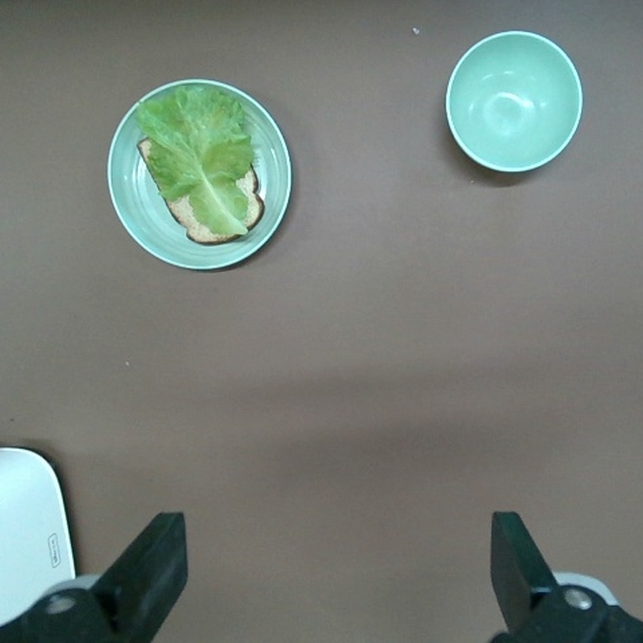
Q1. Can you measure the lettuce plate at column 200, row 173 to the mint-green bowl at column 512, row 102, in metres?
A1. 0.339 metres

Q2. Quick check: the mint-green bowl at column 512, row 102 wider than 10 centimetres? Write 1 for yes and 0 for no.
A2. 1

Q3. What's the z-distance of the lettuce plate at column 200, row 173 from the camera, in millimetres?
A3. 543 millimetres

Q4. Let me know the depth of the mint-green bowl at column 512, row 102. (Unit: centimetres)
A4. 55.0 centimetres

